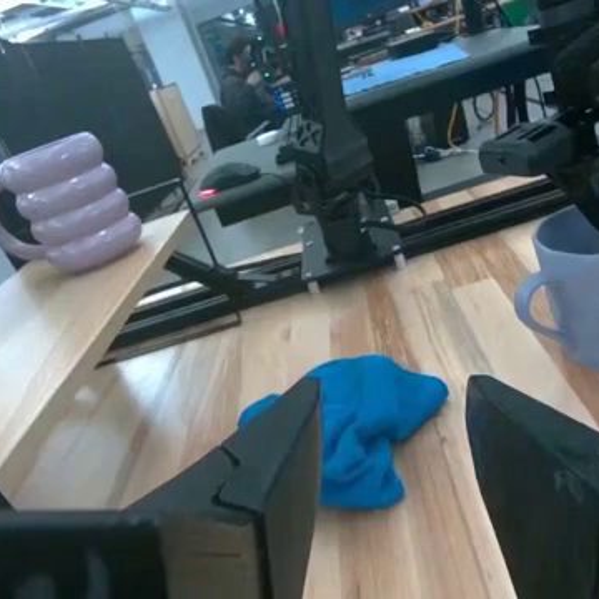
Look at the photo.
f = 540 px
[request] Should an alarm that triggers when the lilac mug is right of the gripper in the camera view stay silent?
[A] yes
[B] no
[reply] [A]
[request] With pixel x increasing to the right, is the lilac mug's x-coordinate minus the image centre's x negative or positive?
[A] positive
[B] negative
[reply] [B]
